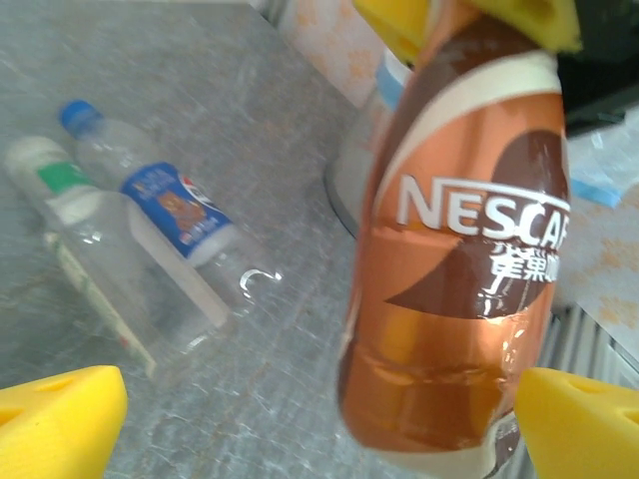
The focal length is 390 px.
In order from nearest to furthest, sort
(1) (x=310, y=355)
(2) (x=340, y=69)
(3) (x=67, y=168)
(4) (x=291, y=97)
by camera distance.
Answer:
(3) (x=67, y=168) < (1) (x=310, y=355) < (4) (x=291, y=97) < (2) (x=340, y=69)

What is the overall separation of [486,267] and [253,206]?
340 millimetres

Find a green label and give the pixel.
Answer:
(60, 185)

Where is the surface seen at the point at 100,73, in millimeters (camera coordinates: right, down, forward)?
(-231, -180, 420)

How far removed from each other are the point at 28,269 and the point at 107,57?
281 mm

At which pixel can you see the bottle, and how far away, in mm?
(459,249), 94 mm

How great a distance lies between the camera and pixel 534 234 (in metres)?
0.094

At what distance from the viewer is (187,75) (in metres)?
0.489

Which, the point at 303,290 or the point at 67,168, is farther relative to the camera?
the point at 303,290

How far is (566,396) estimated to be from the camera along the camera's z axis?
3.00 inches

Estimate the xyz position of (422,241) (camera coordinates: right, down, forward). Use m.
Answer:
(0.027, 0.000, 0.097)

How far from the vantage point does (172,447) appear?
256mm

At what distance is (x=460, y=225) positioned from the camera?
94mm

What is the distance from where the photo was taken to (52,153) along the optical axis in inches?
11.29

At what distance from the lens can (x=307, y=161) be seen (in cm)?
50.1

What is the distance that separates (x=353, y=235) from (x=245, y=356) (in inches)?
7.92

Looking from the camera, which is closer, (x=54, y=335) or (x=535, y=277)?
(x=535, y=277)

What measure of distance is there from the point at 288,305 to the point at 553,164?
29.0 cm

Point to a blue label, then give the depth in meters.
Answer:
(170, 205), 0.297 meters

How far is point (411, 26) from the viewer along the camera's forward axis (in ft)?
0.437
